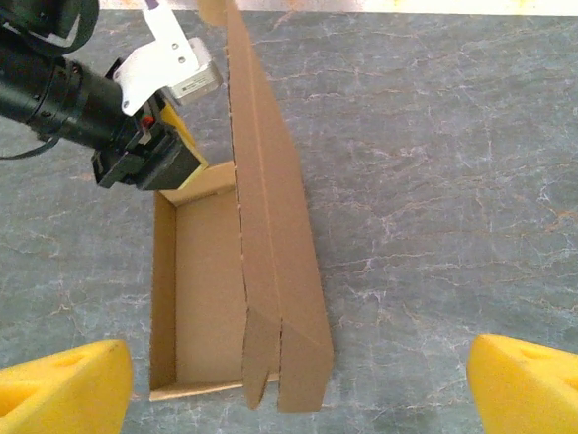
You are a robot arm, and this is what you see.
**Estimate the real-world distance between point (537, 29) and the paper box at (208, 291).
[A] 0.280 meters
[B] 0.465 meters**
B

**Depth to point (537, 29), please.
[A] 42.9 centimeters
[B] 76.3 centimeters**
A

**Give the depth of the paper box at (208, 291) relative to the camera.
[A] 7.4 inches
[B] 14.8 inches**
B

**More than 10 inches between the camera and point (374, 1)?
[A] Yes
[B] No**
A

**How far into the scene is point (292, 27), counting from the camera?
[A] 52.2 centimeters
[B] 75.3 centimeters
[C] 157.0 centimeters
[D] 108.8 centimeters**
A

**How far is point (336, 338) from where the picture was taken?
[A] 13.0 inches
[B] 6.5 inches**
A

